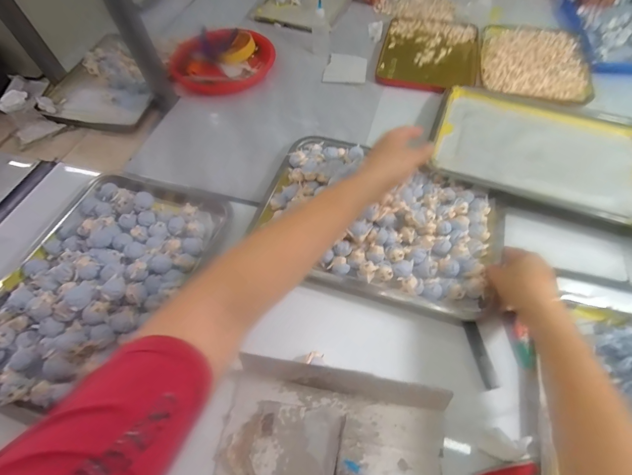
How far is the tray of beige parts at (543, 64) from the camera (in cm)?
70.8
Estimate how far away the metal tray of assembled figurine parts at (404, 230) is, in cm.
49.8
